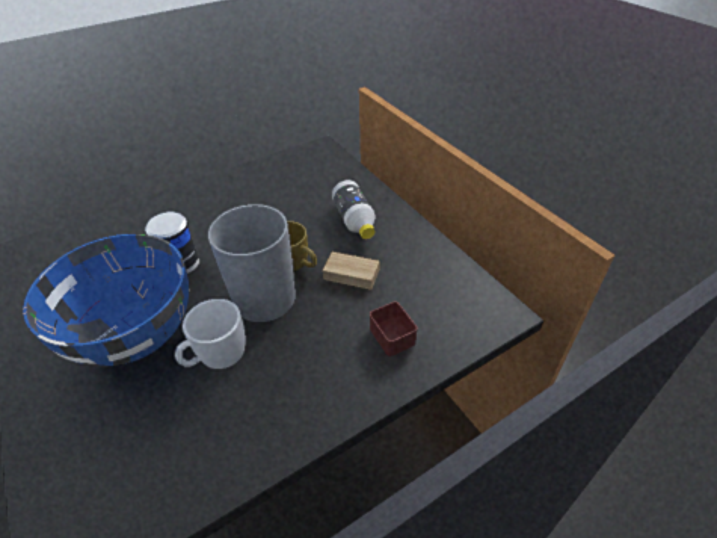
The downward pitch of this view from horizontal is 45 deg.
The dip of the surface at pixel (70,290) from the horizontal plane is 70 deg.
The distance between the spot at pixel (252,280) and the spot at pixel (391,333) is 25.8 cm.
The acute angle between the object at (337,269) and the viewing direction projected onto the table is 71 deg.
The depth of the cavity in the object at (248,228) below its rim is 16.9 cm.
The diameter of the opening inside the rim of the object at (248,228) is 12.2 cm.
